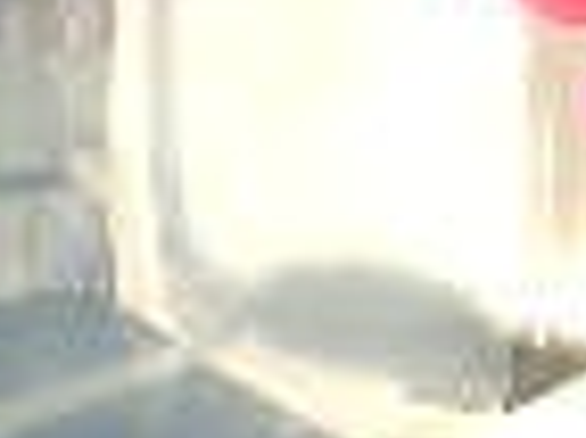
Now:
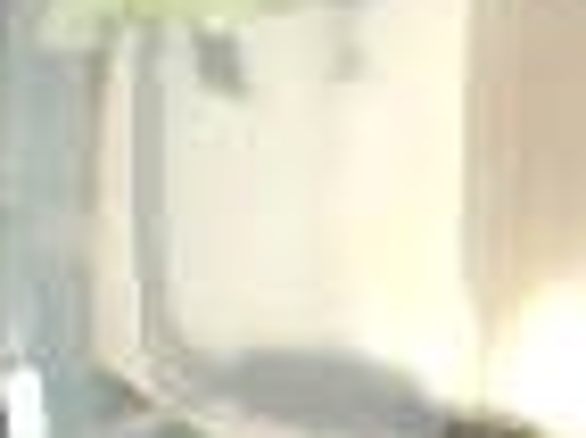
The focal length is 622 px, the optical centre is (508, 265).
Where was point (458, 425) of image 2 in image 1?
[524, 356]
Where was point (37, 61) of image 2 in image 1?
out of view
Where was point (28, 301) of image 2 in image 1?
out of view
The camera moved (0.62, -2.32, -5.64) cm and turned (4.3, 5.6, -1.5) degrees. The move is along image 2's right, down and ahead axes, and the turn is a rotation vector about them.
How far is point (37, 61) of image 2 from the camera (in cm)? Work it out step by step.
Same point in image 1: out of view, so can't triangulate
Depth by eye ~ 9.1 cm
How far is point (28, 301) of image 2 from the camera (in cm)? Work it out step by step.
Same point in image 1: out of view, so can't triangulate
Depth by eye ~ 9.4 cm
